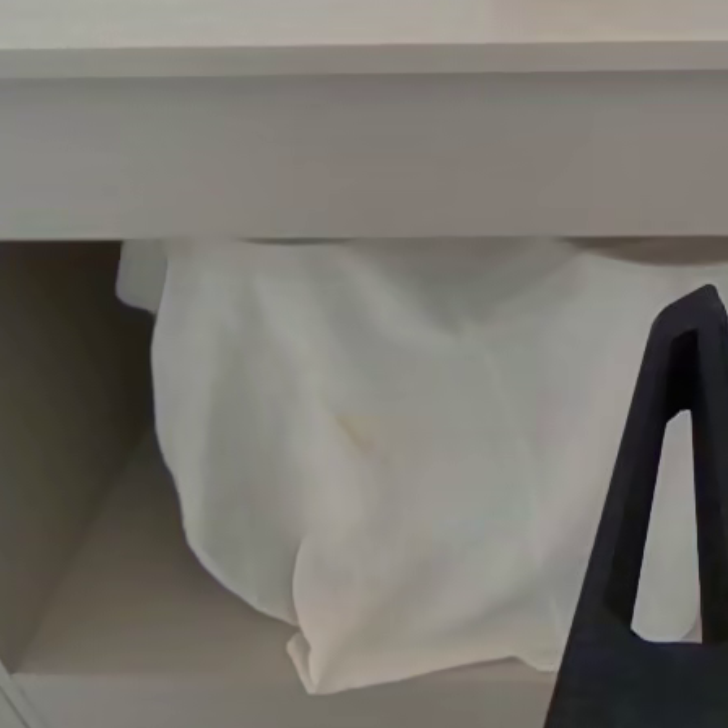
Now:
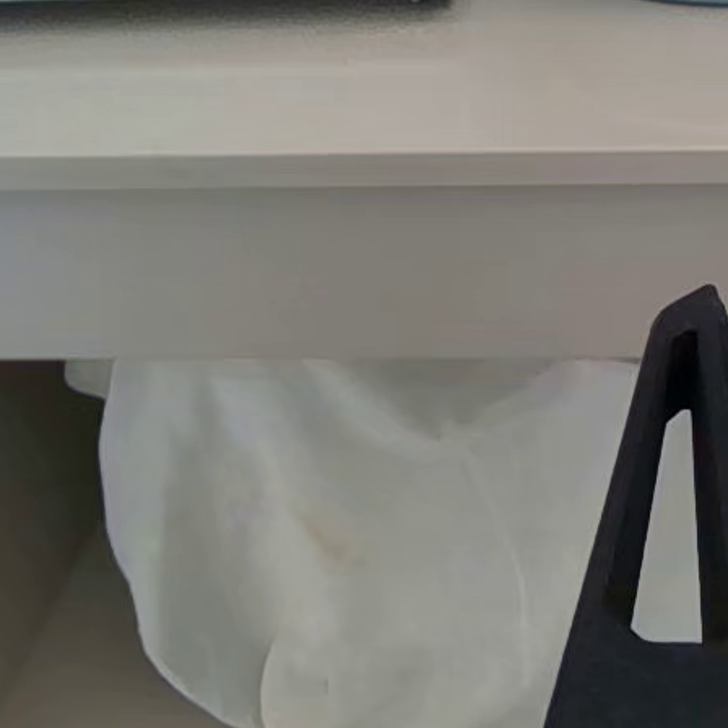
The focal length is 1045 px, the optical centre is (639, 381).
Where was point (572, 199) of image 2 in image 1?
[582, 85]
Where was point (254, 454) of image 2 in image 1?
[292, 352]
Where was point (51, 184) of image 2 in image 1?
[141, 72]
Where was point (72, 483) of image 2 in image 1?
[113, 404]
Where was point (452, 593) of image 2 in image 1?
[469, 483]
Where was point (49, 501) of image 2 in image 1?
[93, 418]
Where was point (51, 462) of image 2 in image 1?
[95, 382]
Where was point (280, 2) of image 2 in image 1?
out of view
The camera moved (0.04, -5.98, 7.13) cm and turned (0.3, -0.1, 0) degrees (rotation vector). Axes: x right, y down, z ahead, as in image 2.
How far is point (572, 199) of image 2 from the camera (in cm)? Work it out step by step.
In image 1: (582, 85)
Lens distortion: small
With the camera's turn undone = (582, 85) rotated by (-0.3, 0.1, 0) degrees = (584, 91)
Parallax in y = 91 - 199 = -108 px
Pixels from centre = 91 - 381 = -290 px
Depth = (focal length * move down - pixels from centre * move ahead) / parallax = (1045 * (-5.98) - (-290) * 7.13) / (-108) = (-6249.1 - (-2067.7)) / (-108) = -4181.4 / (-108) = 38.7 cm
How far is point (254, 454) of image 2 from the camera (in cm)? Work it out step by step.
In image 1: (292, 352)
Lens distortion: small
With the camera's turn undone = (292, 352) rotated by (-0.3, 0.1, 0) degrees = (294, 357)
Parallax in y = 357 - 454 = -97 px
Pixels from centre = 357 - 381 = -24 px
Depth = (focal length * move down - pixels from centre * move ahead) / parallax = (1045 * (-5.98) - (-24) * 7.13) / (-97) = (-6249.1 - (-171.12)) / (-97) = -6077.98 / (-97) = 62.7 cm
